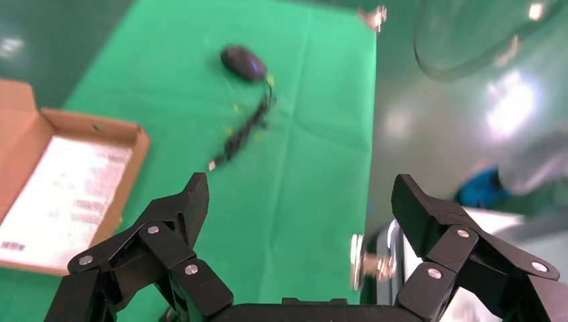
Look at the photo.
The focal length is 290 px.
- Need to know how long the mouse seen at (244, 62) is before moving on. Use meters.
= 0.103
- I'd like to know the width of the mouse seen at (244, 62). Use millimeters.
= 57
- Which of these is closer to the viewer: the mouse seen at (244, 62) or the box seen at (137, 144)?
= box
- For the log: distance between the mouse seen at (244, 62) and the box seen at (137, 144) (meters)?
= 0.257
